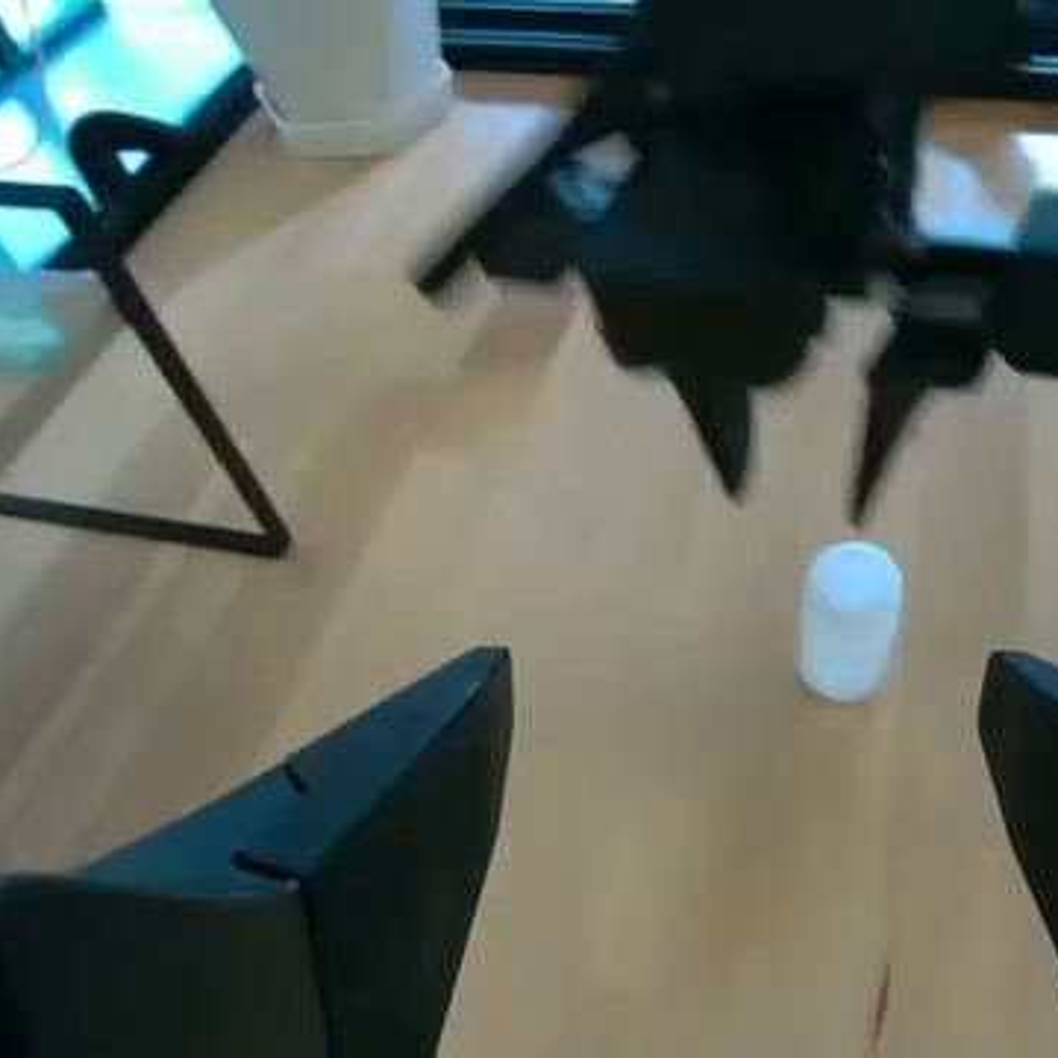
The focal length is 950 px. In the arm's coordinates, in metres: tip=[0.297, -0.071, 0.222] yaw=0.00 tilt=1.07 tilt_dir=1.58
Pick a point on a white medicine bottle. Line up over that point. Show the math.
White medicine bottle: at (847, 621)
Where the gripper would land: below the picture
Error right in the picture: about 0.050 m
Error up in the picture: about 0.134 m
Picture right, in the arm's axes = (cos(yaw), sin(yaw)) = (cos(0.00), sin(0.00)) = (1.000, 0.000)
Picture up, in the arm's axes = (-sin(yaw), cos(yaw)) = (0.000, 1.000)
Move = error right * picture right + error up * picture up = 0.050 * (1.000, 0.000) + 0.134 * (0.000, 1.000) = (0.050, 0.134) m
New position = tip + move = (0.297, -0.071) + (0.050, 0.134) = (0.347, 0.063) m
Length of the move = sqrt(0.050^2 + 0.134^2) = 0.143 m
Lined up already (within 0.02 m)? 0.143 >= 0.02, so no
